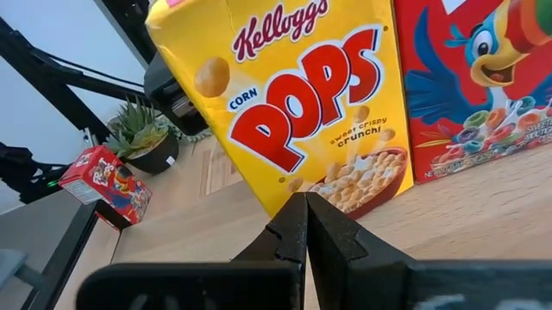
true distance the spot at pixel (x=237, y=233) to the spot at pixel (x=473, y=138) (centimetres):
13
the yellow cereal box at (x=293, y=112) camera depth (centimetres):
10
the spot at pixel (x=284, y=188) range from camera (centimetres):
12
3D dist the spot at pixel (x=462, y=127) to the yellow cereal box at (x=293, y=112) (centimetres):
8
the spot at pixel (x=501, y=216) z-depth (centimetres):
12
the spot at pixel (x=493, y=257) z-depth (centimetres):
11
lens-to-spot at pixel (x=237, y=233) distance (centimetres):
17
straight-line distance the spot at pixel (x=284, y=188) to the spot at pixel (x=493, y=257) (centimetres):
9
